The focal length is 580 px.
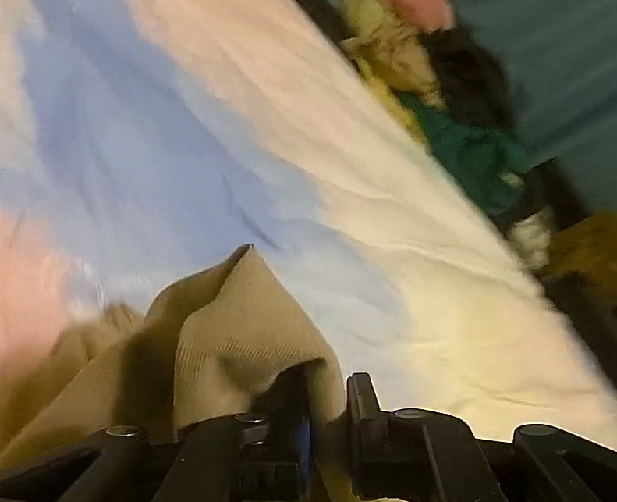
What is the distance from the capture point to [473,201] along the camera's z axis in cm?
124.7

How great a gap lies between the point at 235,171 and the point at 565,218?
1.651 meters

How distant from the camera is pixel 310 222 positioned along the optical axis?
44.5 cm

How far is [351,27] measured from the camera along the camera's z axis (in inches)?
48.97

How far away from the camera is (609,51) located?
1.503m

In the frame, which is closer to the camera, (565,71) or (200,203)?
(200,203)

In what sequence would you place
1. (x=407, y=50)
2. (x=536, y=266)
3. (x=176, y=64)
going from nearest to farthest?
1. (x=176, y=64)
2. (x=407, y=50)
3. (x=536, y=266)

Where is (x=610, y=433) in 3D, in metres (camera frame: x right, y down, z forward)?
(0.468, 0.286, 0.788)

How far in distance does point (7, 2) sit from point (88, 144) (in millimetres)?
101

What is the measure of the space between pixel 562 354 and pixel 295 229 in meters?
0.528

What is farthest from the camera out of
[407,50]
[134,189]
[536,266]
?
[536,266]

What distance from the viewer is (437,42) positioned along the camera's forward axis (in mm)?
1352

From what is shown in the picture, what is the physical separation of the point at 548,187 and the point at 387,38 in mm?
842

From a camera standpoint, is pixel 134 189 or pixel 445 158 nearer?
pixel 134 189

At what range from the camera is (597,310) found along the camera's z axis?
124.9cm

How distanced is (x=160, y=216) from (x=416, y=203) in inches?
14.06

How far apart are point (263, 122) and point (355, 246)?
0.411 feet

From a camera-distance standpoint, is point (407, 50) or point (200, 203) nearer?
point (200, 203)

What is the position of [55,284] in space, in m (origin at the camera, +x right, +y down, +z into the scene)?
(-0.116, 0.015, 0.249)

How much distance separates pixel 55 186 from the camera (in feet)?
0.882

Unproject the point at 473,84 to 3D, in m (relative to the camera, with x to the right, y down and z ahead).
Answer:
(0.406, -0.411, 1.357)

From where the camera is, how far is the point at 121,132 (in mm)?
321

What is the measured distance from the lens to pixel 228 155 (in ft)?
1.298
